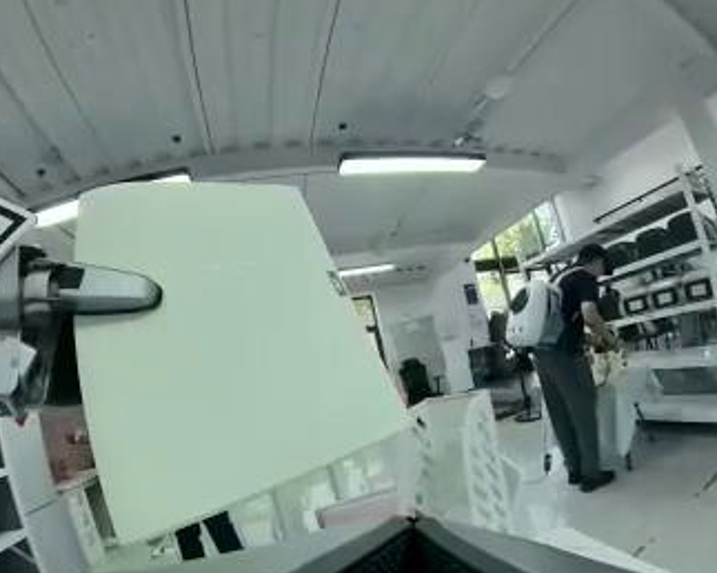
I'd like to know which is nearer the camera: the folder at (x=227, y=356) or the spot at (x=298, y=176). the folder at (x=227, y=356)
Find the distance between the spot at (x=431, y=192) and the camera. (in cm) 377.0 centimeters
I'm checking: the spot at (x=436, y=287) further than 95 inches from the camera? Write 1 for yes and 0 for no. 1
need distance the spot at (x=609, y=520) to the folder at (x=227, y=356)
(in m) 2.087 meters
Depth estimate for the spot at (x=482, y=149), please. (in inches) 121.3 inches
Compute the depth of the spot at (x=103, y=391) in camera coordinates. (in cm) 21.8 centimeters
